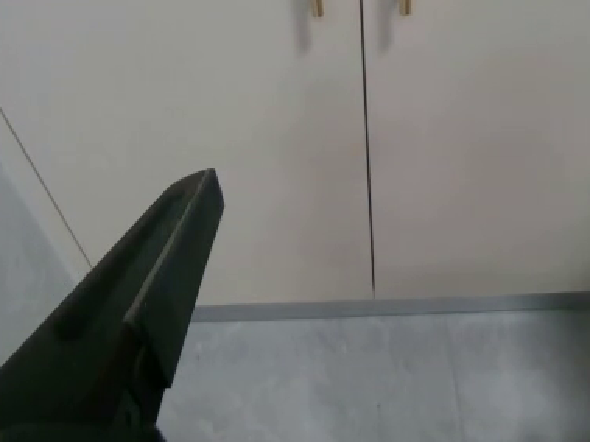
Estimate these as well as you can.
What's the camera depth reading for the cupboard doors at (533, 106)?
Around 515 mm.

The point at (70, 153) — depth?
Around 604 mm.

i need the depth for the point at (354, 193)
Around 617 mm.

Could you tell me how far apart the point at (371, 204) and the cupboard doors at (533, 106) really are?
Around 224 mm.

